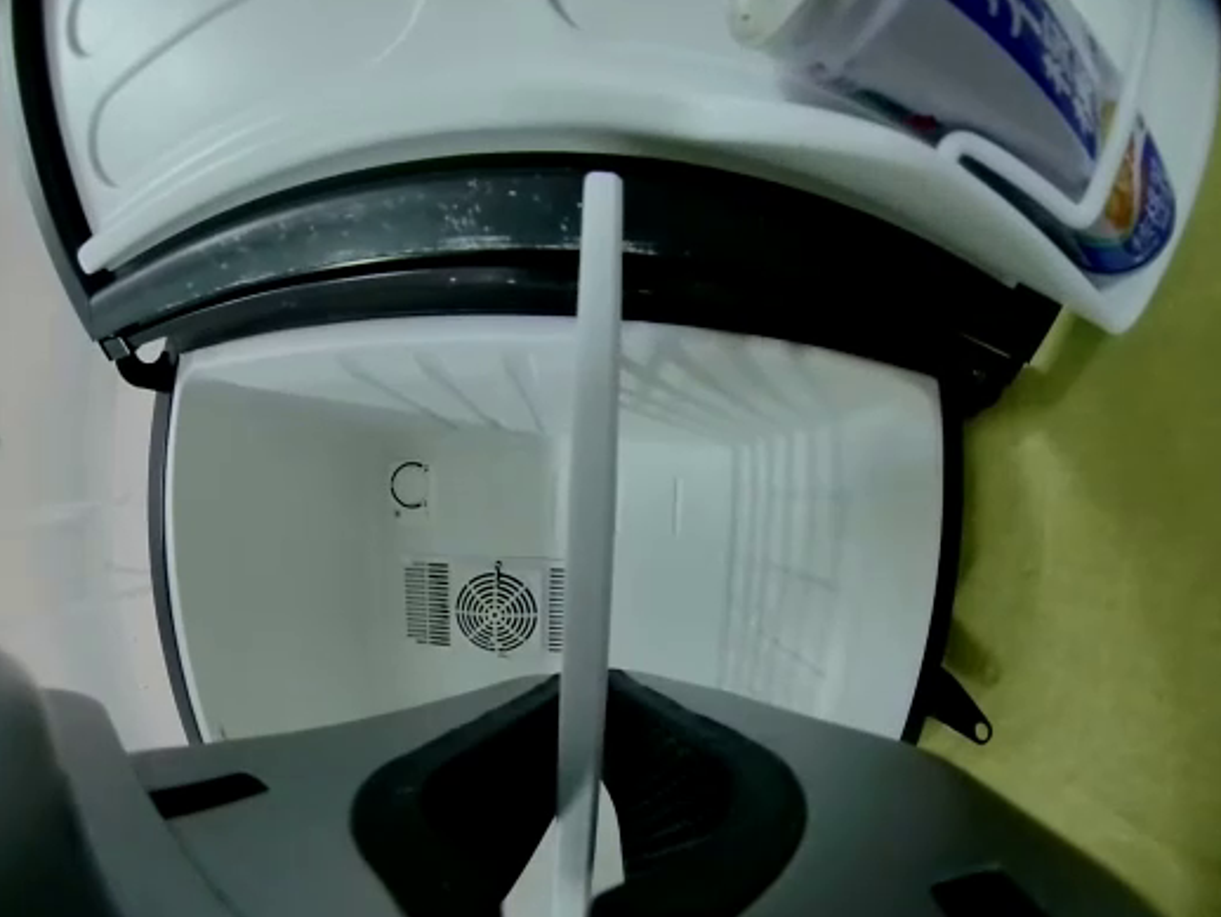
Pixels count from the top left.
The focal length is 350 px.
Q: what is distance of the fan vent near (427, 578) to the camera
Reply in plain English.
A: I'd say 337 mm.
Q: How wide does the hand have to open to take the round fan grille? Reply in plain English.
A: 83 mm, roughly.
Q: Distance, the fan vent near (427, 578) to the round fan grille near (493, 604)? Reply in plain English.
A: Looks like 73 mm.
